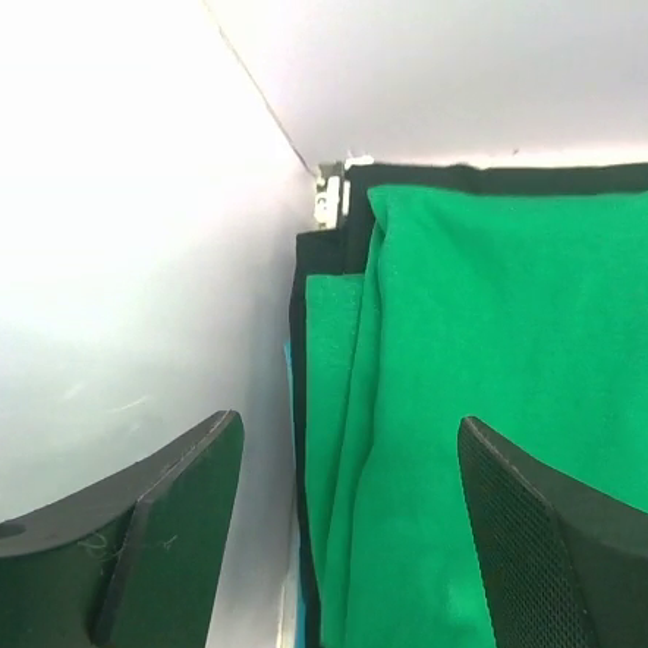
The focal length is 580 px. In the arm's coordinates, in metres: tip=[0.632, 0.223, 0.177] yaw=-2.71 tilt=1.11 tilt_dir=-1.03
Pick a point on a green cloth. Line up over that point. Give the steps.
Green cloth: at (641, 337)
Where the gripper would land: (387, 445)
Offset right in the picture: about 0.090 m
Offset up in the picture: about 0.036 m
Picture right, in the arm's axes = (cos(yaw), sin(yaw)) = (cos(-2.71), sin(-2.71)) = (-0.908, -0.418)
Picture up, in the arm's axes = (-sin(yaw), cos(yaw)) = (0.418, -0.908)
Move = offset right * picture right + offset up * picture up = 0.090 * (-0.908, -0.418) + 0.036 * (0.418, -0.908) = (-0.067, -0.070) m
Goal = tip + move = (0.632, 0.223) + (-0.067, -0.070) = (0.565, 0.153) m
Distance to move = sqrt((-0.067)^2 + (-0.070)^2) = 0.097 m
Lined up to begin with (within 0.02 m)? 0.097 >= 0.02, so no
